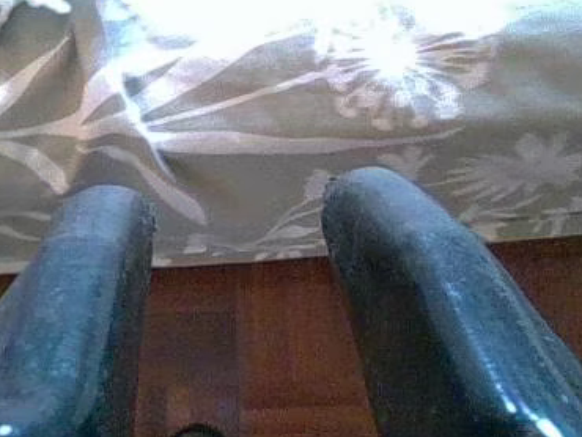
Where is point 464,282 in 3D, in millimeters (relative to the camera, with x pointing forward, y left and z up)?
(67, -18, -6)

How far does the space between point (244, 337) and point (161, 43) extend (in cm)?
48.7

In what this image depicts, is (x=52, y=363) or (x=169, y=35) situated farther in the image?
(x=169, y=35)

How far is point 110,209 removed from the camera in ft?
0.259

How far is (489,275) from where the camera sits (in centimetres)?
6.9

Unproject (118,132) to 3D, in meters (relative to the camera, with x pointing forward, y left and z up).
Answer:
(0.313, 0.087, 0.043)

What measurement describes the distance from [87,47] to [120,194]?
0.232m

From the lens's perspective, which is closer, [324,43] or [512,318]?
[512,318]

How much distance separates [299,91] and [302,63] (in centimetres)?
1.4

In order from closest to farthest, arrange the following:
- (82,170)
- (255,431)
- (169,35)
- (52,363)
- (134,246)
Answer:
(52,363) → (134,246) → (169,35) → (82,170) → (255,431)

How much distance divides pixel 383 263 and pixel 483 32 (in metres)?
0.259

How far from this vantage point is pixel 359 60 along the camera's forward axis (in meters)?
0.306

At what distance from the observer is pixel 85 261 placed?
6.9 cm

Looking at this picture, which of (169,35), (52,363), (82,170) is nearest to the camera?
(52,363)

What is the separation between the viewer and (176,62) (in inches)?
11.81

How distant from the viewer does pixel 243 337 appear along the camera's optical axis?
0.732m

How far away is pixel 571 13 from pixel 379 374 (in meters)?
0.277

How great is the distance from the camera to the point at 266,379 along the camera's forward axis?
0.729 metres

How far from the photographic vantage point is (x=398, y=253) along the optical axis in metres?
0.074

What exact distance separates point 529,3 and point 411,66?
0.207ft

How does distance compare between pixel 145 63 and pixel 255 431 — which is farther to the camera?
pixel 255 431

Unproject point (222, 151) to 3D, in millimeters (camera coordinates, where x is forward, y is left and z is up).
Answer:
(331, 36, 35)

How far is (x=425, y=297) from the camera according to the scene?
6.8 cm
